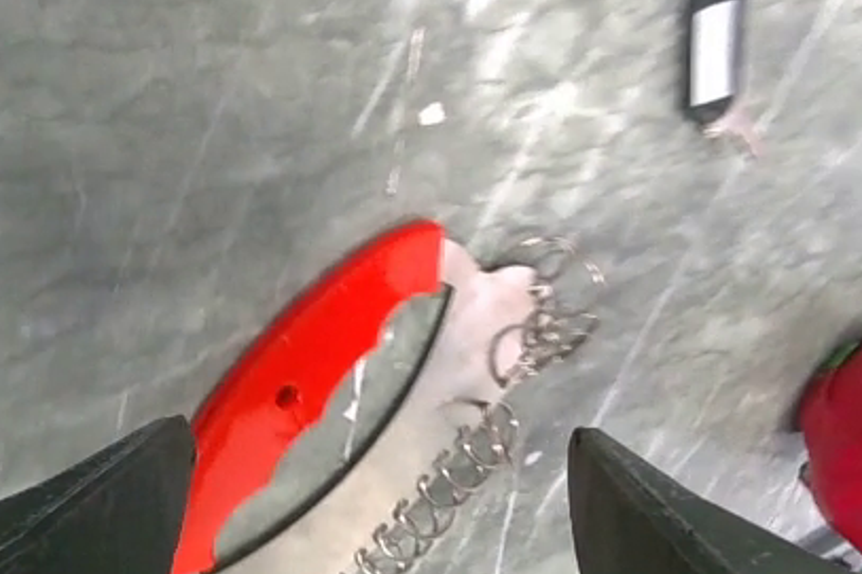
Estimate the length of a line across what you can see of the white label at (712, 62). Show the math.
Real size ~ 2.9 cm
Endpoints: (711, 101), (714, 5)
Apparent size = sqrt((714 - 711)**2 + (101 - 5)**2) = 96 px
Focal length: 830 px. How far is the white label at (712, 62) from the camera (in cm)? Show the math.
Distance = focal length * real size / apparent size = 830 * 2.9 / 96 = 25.1 cm
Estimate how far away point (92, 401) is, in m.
0.19
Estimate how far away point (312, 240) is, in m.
0.20
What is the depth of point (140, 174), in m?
0.17
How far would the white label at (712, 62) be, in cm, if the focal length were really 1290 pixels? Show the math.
Distance = focal length * real size / apparent size = 1290 * 2.9 / 96 = 39.0 cm
